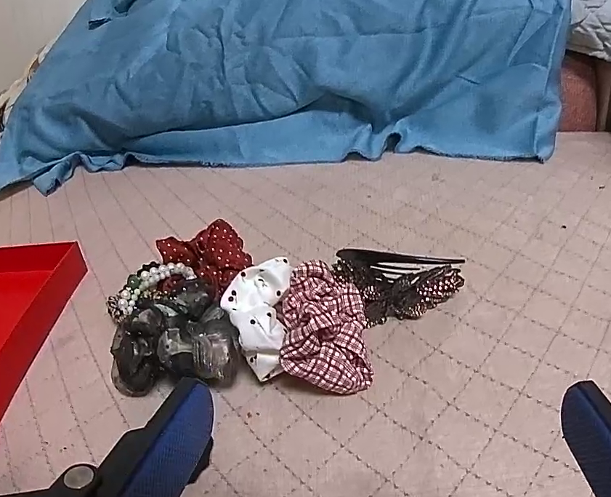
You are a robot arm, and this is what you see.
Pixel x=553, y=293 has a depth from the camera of 31.9 cm.
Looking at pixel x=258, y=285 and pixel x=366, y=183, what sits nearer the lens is pixel x=258, y=285.
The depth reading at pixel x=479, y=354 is 28.6 cm.
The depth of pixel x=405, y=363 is 29.2 cm.
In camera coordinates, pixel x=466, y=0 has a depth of 52.7 cm.
